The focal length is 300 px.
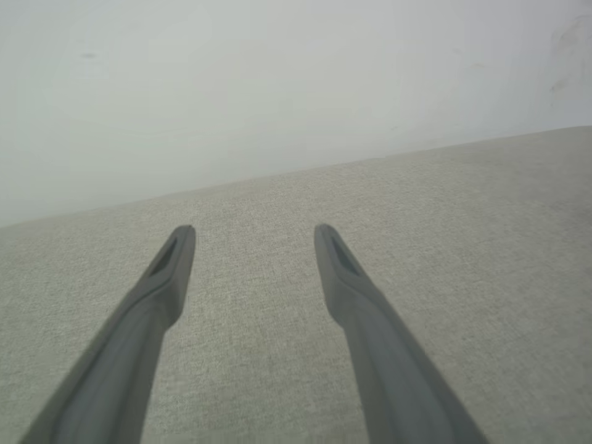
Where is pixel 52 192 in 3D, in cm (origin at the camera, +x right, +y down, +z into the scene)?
(-41.8, -5.0, 46.9)

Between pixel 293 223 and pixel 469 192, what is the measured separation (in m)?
0.179

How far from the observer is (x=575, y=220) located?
0.876 feet

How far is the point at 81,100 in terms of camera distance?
411 millimetres

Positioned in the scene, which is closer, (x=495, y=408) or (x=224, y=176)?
(x=495, y=408)

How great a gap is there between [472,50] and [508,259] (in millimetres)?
476

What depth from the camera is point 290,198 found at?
324mm

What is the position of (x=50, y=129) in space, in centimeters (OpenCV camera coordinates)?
(-38.0, -14.4, 41.9)

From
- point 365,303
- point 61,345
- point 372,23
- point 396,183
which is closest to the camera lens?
point 365,303

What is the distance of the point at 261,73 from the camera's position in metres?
0.463

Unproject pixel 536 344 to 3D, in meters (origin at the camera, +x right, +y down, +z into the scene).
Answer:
(0.134, 0.069, 0.178)

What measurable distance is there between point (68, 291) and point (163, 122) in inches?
12.77

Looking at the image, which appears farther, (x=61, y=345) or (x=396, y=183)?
(x=396, y=183)

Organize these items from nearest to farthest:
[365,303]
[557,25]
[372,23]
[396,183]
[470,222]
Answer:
[365,303]
[470,222]
[396,183]
[372,23]
[557,25]

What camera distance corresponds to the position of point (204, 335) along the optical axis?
187mm

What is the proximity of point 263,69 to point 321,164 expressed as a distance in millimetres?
201

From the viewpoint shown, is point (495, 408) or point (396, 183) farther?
point (396, 183)

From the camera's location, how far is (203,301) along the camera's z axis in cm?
20.8

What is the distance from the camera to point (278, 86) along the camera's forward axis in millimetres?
480

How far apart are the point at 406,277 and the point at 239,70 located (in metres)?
0.395

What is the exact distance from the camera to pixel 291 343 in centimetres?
18.2

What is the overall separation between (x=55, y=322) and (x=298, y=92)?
45.0cm

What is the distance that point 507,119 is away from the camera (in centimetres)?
63.5
